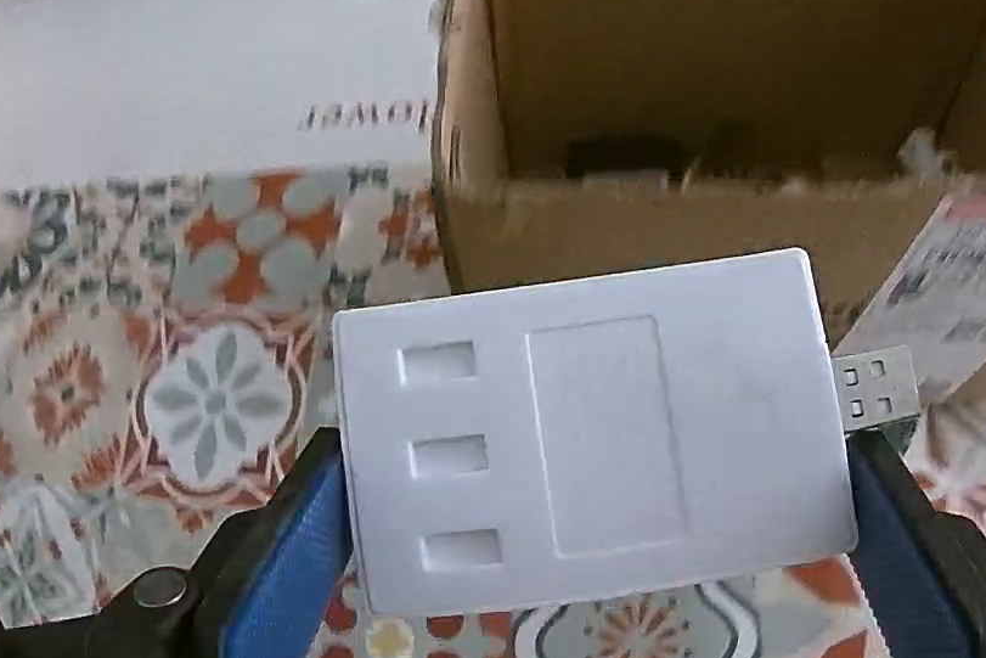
[request] Compared with the flat white plastic hub, which side edge of the frame is the metal USB plug closer to, right or left?
[reply] right
[request] From the camera's view, would pushing the flat white plastic hub on its right side make it slide toward the metal USB plug?
[reply] no
